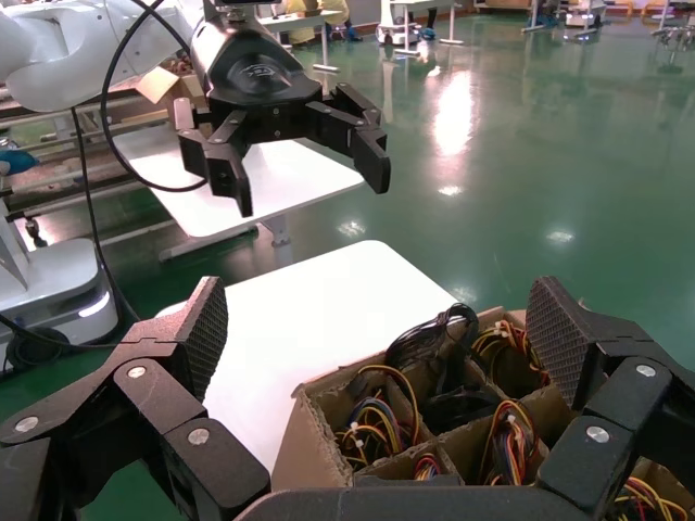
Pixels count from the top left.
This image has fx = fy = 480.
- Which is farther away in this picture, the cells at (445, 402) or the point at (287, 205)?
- I think the point at (287, 205).
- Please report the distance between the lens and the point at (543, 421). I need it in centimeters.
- Its depth is about 44.6 centimeters.
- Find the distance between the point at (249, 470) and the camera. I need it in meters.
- Estimated at 0.073 meters.
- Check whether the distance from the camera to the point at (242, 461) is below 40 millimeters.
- no
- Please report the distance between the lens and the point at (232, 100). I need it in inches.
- It's roughly 12.8 inches from the lens.
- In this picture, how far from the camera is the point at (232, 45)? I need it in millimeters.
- Approximately 336 millimeters.
